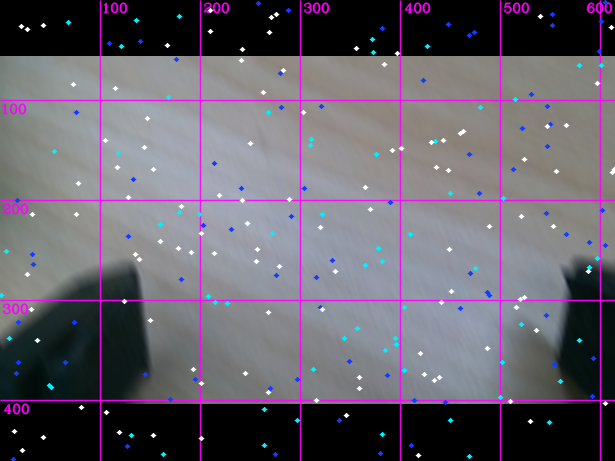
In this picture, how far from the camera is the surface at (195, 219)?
The distance from the camera to the surface at (195, 219) is 11.7 centimetres.

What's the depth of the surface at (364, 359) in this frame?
The distance from the camera to the surface at (364, 359) comes out to 9.9 centimetres.

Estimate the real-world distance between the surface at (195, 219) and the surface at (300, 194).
The distance from the surface at (195, 219) to the surface at (300, 194) is 2.7 centimetres.

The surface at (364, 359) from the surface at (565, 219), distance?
Straight-line distance, the surface at (364, 359) to the surface at (565, 219): 6.2 centimetres.

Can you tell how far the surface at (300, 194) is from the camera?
The camera sees the surface at (300, 194) at a depth of 12.1 centimetres.

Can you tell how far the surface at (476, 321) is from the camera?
The surface at (476, 321) is at a depth of 10.3 centimetres.

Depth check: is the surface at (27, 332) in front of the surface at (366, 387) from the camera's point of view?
yes

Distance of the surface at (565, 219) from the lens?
The surface at (565, 219) is at a depth of 11.7 centimetres.

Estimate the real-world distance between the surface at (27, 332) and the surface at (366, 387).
The straight-line distance between the surface at (27, 332) and the surface at (366, 387) is 6.2 centimetres.

